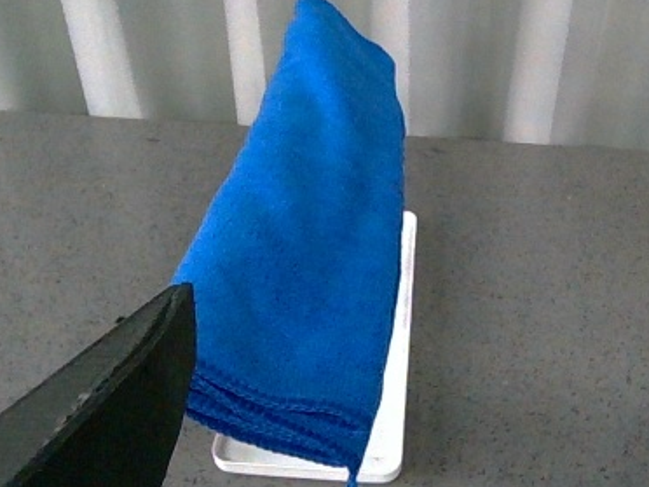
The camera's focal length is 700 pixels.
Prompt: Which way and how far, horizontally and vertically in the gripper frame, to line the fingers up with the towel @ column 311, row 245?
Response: Go 5.3 cm to the left and 11.5 cm down.

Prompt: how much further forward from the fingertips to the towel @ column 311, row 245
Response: About 17.2 cm along the axis.

